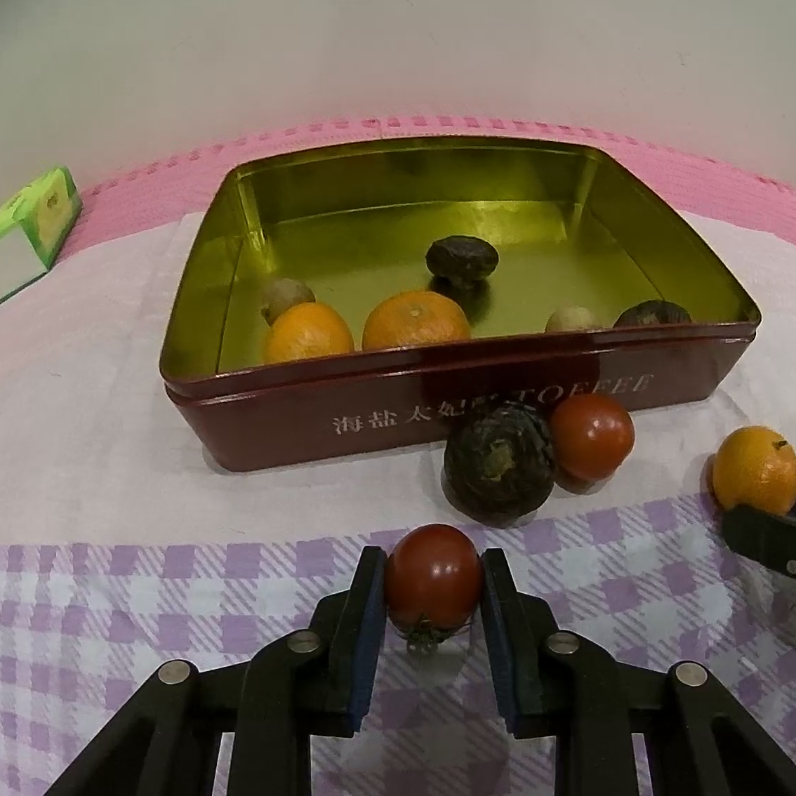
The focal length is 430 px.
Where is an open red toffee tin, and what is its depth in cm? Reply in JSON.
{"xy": [458, 394], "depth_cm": 14.0}
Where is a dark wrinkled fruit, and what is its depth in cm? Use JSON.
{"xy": [498, 465], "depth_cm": 13.5}
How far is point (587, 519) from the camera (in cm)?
14.8
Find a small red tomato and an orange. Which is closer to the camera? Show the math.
Small red tomato: at (433, 582), depth ≈ 10.5 cm
Orange: at (756, 469), depth ≈ 12.9 cm
Comparison: 10.5 < 12.9
Answer: small red tomato
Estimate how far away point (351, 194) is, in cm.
23.2
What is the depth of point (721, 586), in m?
0.133
